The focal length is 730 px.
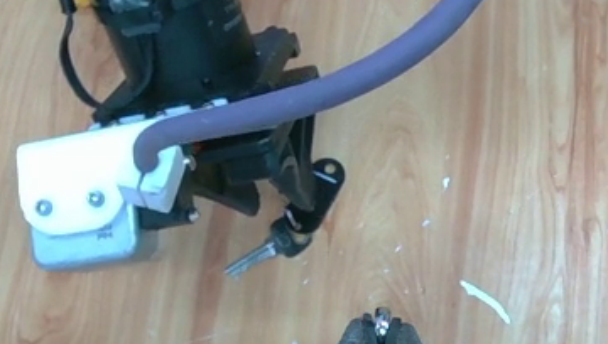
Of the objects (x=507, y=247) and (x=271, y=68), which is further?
(x=507, y=247)

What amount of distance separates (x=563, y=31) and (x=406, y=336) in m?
0.34

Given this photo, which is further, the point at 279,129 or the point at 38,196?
the point at 279,129

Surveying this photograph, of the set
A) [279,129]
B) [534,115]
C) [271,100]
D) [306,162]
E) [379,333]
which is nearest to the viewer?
[379,333]

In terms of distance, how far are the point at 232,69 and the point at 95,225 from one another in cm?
9.4

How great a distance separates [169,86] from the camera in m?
0.31

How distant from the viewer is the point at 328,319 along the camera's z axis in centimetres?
39.5

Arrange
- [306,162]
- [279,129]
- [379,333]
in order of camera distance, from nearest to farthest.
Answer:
[379,333] < [279,129] < [306,162]

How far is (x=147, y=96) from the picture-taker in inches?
12.20

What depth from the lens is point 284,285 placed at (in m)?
0.41

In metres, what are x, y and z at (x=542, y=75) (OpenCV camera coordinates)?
(0.140, -0.057, 0.421)

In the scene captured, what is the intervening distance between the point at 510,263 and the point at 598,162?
7.6 centimetres

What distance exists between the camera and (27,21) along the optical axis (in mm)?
526

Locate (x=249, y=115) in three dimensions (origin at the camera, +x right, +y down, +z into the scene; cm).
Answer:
(-1.7, -1.8, 24.5)

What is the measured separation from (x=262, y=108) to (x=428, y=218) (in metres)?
0.19

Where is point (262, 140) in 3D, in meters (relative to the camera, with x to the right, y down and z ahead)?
(-0.015, -0.011, 0.292)

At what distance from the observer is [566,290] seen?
1.212ft

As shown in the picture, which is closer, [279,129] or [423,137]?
[279,129]

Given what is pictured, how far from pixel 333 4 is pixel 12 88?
21.6 cm

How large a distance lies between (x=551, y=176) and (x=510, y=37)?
0.301 ft

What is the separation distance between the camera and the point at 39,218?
9.92 inches

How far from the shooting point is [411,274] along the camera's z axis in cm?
39.4

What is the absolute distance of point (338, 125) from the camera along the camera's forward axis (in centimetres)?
43.9
